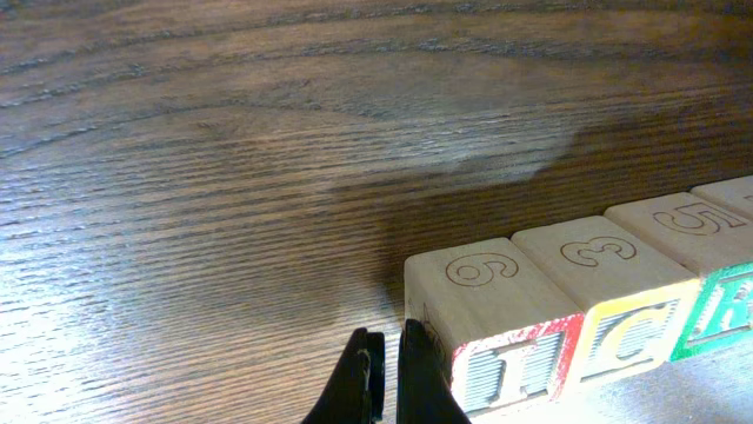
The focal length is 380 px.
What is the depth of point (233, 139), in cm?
7.4
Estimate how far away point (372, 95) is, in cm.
7.7
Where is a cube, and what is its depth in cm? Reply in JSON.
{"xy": [502, 319], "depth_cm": 7.8}
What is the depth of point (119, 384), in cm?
9.4
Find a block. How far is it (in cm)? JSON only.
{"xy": [631, 287], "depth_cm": 8.2}
